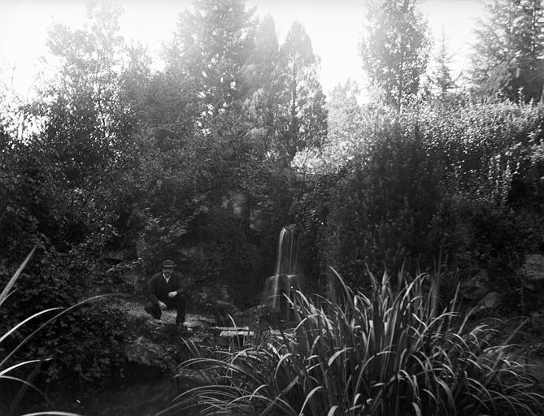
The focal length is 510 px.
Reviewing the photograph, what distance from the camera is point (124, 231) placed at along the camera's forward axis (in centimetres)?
1603

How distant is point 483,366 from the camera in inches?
153

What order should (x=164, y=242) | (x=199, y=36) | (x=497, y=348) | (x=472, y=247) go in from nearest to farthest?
(x=497, y=348)
(x=472, y=247)
(x=164, y=242)
(x=199, y=36)

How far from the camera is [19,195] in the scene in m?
7.55

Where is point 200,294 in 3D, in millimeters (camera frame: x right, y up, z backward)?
(-1856, -2247, -13297)

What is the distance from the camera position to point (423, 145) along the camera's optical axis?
10.5 m

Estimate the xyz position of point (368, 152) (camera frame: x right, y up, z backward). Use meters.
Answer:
(2.04, 1.18, -10.82)

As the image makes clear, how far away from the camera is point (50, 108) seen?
16719 millimetres

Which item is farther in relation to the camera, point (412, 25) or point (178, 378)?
point (412, 25)

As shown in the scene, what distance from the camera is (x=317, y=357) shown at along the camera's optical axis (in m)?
3.48

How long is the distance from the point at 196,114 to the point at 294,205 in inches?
221

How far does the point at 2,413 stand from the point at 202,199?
9.32m

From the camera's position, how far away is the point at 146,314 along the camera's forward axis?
10578 millimetres

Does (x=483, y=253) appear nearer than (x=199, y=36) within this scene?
Yes

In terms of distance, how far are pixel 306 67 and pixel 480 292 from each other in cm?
1910

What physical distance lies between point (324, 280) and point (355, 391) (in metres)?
9.96

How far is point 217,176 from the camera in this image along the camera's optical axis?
1538cm

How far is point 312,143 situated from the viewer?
26.0 m

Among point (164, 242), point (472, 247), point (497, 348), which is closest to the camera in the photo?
point (497, 348)

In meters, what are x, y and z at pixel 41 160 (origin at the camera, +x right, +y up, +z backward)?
(-3.87, 0.80, -8.62)

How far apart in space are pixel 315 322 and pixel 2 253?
187 inches

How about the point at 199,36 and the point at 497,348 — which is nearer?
the point at 497,348

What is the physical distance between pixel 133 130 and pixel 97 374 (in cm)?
1166
